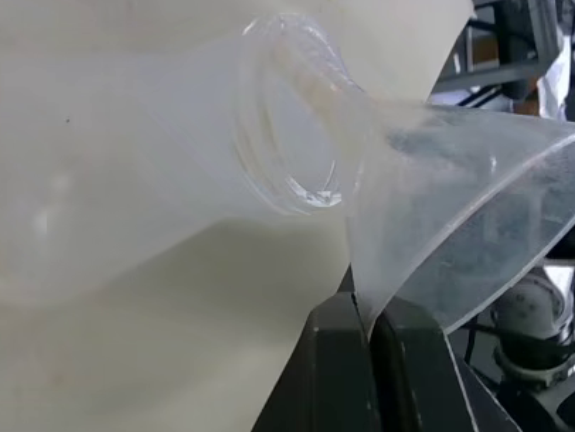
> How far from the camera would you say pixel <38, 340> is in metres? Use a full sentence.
Pixel <38, 340> lies at roughly 0.188 meters from the camera.
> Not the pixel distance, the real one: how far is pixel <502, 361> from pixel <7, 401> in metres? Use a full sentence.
The 3D distance between pixel <502, 361> and pixel <7, 401> comes to 0.354 meters.
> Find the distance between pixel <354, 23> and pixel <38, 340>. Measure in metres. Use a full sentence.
Measured point to point, pixel <354, 23> and pixel <38, 340> are 0.282 meters apart.
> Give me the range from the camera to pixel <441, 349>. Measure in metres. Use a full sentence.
The camera is separated from pixel <441, 349> by 0.069 meters.
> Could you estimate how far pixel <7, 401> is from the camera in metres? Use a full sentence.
Relative to the camera, pixel <7, 401> sits at a depth of 0.180 meters.
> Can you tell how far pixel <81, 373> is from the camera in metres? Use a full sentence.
The estimated depth of pixel <81, 373> from the camera is 0.201 meters.
